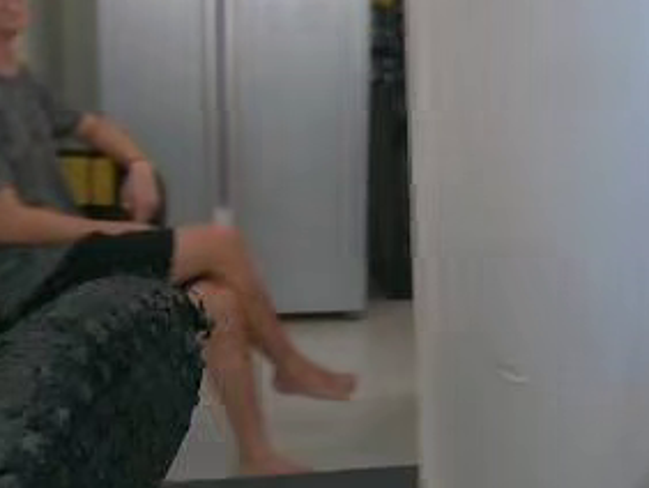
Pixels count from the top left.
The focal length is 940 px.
How much distance separates the camera from the point at (624, 371)? Report lengths in cm. Return JSON.
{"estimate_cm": 9.9}
How far is the point at (155, 422) from where the picture was taken? Report lengths in cm. Return JSON.
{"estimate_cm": 9.1}
What depth would a depth sensor at the camera report for the point at (146, 486)? Report lengths in cm. Return JSON.
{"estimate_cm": 8.8}
Tell me the distance from the camera to the point at (56, 397). Report lengths in cm. Return JSON.
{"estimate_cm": 7.4}
What's the depth to the point at (604, 408)? Report lengths in cm. Return JSON.
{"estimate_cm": 9.9}
